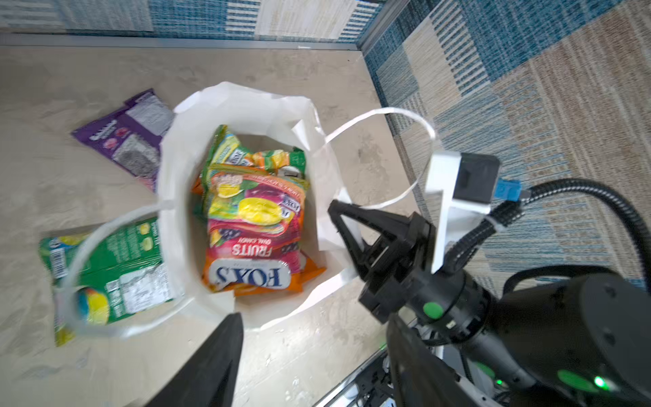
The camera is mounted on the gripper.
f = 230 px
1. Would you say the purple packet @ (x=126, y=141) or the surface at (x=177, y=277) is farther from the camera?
The purple packet @ (x=126, y=141).
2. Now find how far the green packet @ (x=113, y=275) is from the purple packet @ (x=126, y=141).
19.5 centimeters.
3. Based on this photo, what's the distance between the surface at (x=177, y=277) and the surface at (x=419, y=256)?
20.0 centimeters.
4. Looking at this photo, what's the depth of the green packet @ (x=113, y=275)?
32.4 centimeters.
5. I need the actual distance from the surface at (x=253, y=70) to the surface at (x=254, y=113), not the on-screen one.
31.6 centimeters.
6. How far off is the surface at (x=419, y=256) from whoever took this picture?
19.2 centimeters.
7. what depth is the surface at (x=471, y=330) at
18.6 centimeters.
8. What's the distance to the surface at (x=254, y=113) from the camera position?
27.2 centimeters.
